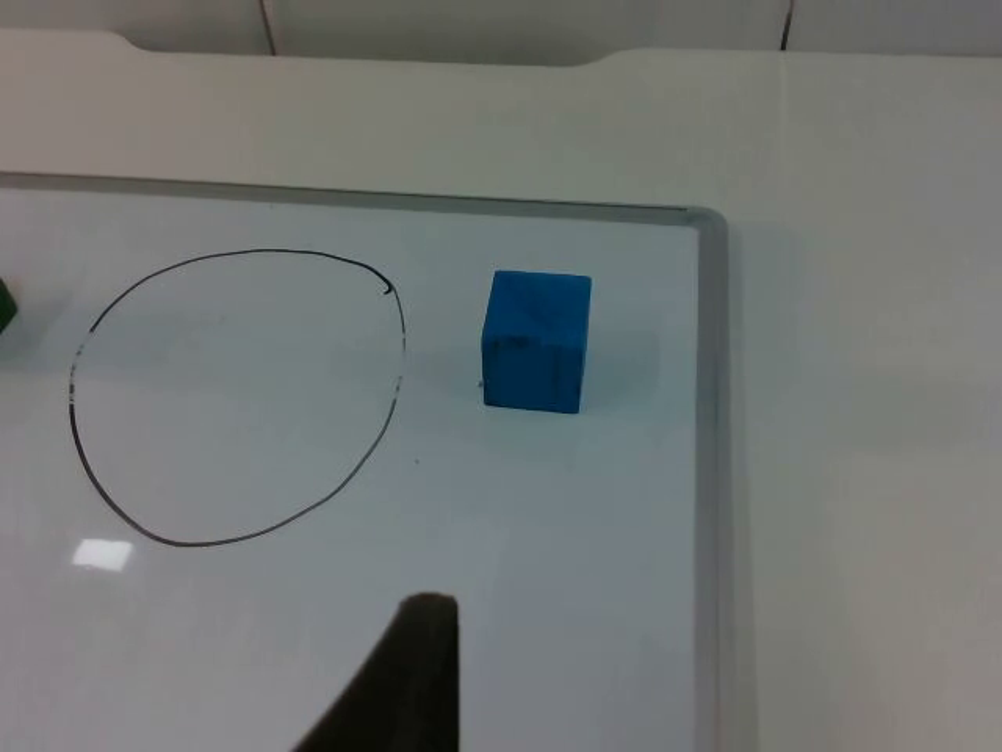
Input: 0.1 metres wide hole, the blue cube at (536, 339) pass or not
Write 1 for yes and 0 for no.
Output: 1
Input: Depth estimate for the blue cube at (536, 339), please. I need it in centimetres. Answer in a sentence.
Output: Relative to the camera, the blue cube at (536, 339) sits at a depth of 44.2 centimetres.
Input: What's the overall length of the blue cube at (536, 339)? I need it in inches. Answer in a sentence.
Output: From one end to the other, the blue cube at (536, 339) is roughly 2.7 inches.
